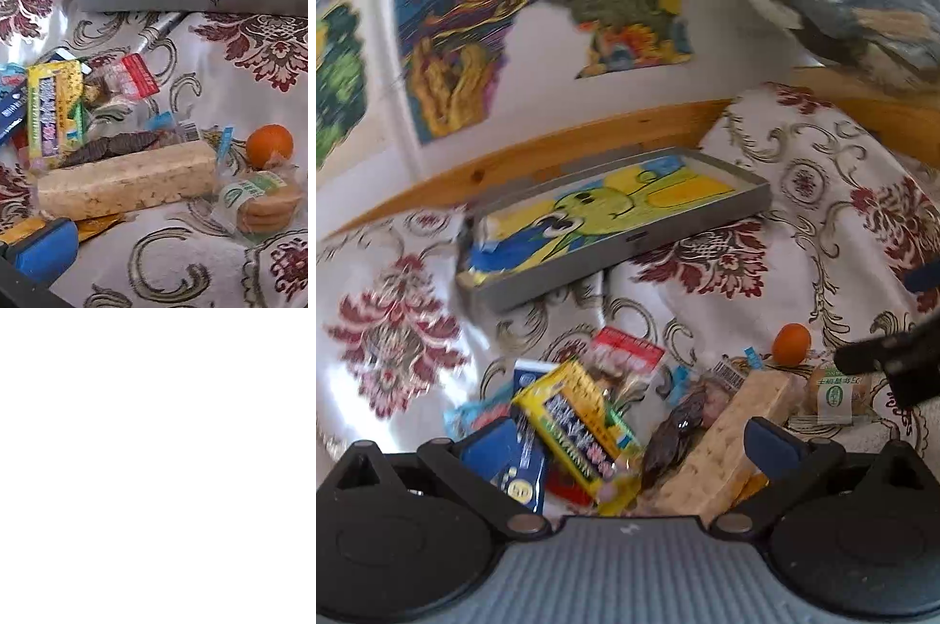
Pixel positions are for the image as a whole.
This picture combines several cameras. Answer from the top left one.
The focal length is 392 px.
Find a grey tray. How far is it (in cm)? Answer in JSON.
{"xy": [227, 2], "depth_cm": 40.2}
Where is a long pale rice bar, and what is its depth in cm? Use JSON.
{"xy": [127, 183], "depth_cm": 25.4}
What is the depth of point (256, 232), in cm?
23.4
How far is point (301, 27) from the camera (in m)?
0.381
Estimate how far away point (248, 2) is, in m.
0.398
